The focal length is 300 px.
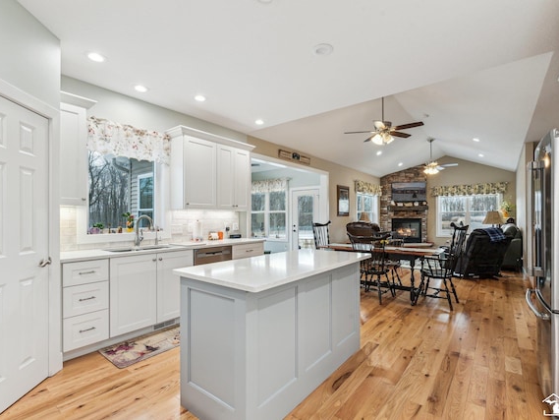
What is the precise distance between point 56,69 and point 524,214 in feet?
25.6

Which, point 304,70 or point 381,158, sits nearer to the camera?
point 304,70

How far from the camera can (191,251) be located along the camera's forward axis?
3.54 m

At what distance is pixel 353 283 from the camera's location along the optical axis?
8.93 feet

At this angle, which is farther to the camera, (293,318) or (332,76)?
(332,76)

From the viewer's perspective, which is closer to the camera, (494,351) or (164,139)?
(494,351)

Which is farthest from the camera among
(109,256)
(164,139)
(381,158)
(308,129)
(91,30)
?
(381,158)

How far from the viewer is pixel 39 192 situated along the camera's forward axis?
7.49 ft

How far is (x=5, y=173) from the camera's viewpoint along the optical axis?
198 cm

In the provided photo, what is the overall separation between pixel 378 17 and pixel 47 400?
355 cm

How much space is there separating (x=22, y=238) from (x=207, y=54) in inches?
81.0

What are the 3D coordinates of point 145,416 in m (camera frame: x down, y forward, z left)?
(1.31, 1.89, 0.84)

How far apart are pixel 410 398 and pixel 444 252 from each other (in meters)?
3.09

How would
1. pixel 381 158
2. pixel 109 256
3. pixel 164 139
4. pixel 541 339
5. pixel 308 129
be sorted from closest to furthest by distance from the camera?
pixel 541 339 < pixel 109 256 < pixel 164 139 < pixel 308 129 < pixel 381 158

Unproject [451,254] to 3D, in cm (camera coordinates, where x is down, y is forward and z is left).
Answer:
(61, 405, -238)

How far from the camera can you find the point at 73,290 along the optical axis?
8.44 feet

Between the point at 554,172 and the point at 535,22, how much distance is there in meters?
1.27

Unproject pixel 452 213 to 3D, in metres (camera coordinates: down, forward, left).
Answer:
(0.13, 9.74, -5.77)

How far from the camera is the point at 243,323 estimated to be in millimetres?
1642

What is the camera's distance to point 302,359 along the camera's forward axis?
205cm

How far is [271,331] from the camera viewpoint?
5.94ft

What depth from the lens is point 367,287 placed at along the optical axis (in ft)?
15.9

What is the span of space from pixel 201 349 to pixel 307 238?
20.3 ft
